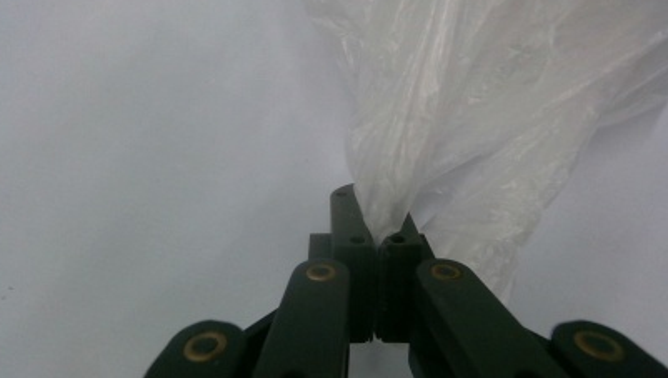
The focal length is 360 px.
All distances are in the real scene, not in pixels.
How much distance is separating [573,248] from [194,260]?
121mm

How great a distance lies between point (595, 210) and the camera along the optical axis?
4.68 inches

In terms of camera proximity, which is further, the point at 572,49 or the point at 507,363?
the point at 572,49

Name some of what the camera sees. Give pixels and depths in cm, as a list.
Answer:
- plastic bag (475, 117): 11.1 cm

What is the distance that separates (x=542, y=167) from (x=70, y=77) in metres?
0.160

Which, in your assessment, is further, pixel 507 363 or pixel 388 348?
pixel 388 348

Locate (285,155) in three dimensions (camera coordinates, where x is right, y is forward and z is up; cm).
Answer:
(-1.6, 12.2, 1.1)

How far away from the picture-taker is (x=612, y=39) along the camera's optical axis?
0.118 m

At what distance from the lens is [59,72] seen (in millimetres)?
129

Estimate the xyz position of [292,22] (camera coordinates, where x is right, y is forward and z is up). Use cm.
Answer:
(-1.6, 13.6, 6.3)

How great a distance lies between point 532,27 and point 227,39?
10.6 centimetres

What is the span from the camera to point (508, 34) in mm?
119

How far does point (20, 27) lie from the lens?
0.437ft

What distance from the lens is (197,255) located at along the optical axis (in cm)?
11.3

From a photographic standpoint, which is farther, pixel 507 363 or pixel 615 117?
pixel 615 117

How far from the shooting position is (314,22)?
127mm

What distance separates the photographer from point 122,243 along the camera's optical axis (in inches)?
4.47

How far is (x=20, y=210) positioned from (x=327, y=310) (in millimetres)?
116
